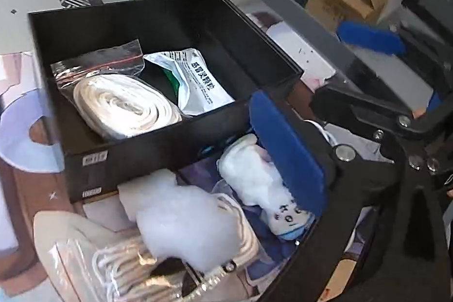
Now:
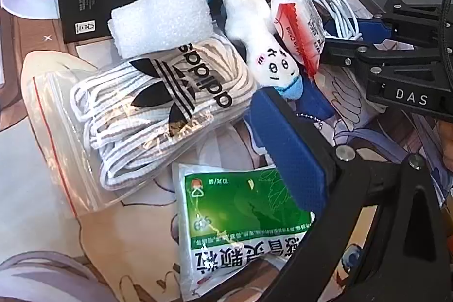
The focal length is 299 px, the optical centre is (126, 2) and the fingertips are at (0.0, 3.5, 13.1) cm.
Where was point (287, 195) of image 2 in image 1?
out of view
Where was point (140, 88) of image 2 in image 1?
[157, 262]
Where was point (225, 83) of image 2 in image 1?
[232, 252]
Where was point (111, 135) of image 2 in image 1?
[132, 298]
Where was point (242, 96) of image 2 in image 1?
[246, 262]
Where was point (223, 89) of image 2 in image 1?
[230, 257]
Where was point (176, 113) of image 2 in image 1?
[188, 279]
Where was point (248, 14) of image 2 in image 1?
[262, 184]
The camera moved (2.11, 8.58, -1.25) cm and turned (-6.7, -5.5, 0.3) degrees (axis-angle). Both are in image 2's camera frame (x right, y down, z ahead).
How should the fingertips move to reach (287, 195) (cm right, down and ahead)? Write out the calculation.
Match in image 1: out of view, so can't triangulate
Depth ≈ 10.8 cm
Right of the camera ≈ 7.9 cm
Down from the camera ≈ 9.5 cm
Offset = (right, down, depth) - fingertips = (7.9, 9.5, 10.8) - (0.0, 3.5, 13.1) = (7.9, 6.0, -2.3) cm
Would the fingertips close on that exact spot? no
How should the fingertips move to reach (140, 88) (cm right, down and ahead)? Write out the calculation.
Match in image 1: (157, 262)
Lens distortion: too large to triangulate
Depth ≈ 14.4 cm
Right of the camera ≈ 0.7 cm
Down from the camera ≈ 4.3 cm
Offset = (right, down, depth) - fingertips = (0.7, 4.3, 14.4) - (0.0, 3.5, 13.1) = (0.7, 0.8, 1.3) cm
Would the fingertips close on that exact spot? maybe
